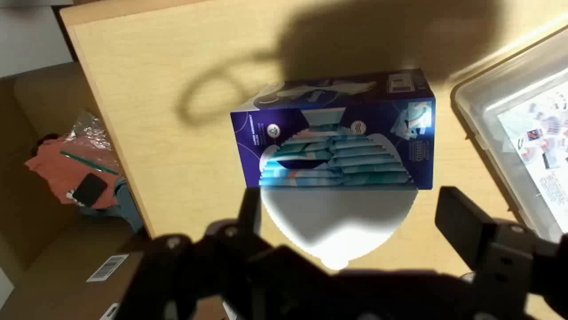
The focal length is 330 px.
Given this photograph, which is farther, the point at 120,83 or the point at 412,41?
the point at 120,83

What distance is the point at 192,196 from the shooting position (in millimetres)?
613

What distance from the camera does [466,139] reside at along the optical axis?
42.8 cm

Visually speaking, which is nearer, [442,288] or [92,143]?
[442,288]

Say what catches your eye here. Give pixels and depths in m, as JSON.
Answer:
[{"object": "box", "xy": [419, 156], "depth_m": 0.310}, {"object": "plastic case", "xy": [519, 146], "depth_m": 0.302}, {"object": "packets", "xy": [368, 162], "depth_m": 0.331}, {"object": "worktop", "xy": [186, 178], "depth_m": 0.594}]

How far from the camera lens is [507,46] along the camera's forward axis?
372mm

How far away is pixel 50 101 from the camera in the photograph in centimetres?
78.4

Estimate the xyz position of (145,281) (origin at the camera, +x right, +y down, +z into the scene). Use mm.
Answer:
(-39, 33, 90)

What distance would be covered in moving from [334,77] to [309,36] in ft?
0.201

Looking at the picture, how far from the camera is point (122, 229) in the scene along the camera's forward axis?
2.649ft

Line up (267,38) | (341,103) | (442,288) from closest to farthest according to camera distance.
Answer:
(442,288)
(341,103)
(267,38)

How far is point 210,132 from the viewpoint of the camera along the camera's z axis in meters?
0.533

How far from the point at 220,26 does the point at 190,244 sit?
404mm

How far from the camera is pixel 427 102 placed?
0.287m

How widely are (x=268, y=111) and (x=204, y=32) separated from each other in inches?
7.96

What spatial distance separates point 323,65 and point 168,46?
23.2cm

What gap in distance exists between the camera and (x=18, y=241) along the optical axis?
29.61 inches

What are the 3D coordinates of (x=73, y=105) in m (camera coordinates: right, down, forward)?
(-0.503, -0.131, 0.770)
